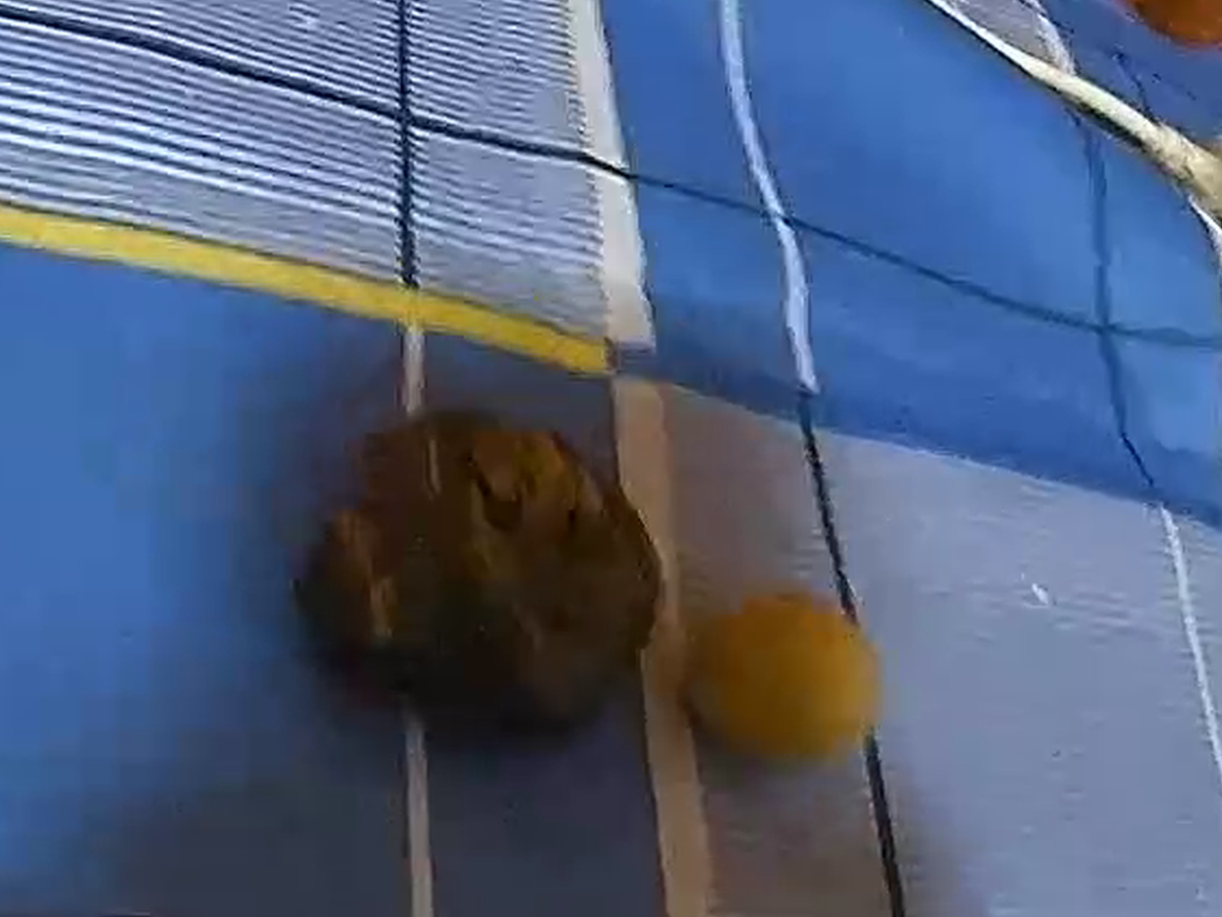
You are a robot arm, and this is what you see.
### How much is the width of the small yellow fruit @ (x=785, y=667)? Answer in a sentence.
The span of the small yellow fruit @ (x=785, y=667) from edge to edge is 28 millimetres.

